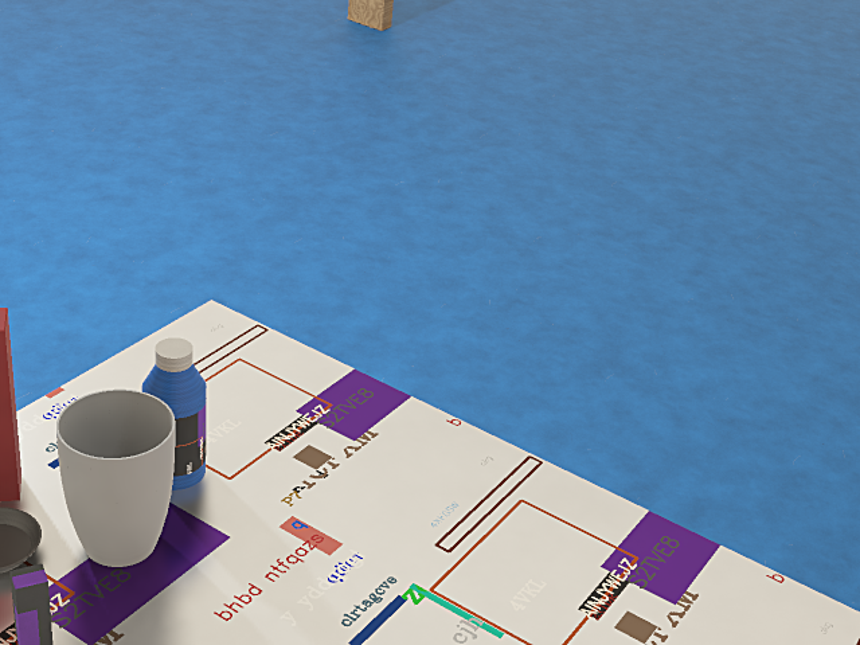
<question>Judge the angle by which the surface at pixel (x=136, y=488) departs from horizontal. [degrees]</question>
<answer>88</answer>
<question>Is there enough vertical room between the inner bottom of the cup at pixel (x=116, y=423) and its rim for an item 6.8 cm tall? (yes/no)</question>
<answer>yes</answer>
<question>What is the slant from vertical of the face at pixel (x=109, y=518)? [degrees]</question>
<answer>6</answer>
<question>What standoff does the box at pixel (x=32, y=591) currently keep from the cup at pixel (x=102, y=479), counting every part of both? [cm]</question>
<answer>6.0</answer>
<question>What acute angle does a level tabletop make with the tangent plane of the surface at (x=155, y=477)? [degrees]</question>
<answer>88</answer>
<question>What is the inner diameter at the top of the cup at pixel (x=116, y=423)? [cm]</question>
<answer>8.3</answer>
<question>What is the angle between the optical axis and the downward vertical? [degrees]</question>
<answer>58</answer>
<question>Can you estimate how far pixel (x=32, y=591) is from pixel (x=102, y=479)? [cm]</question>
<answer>9.3</answer>
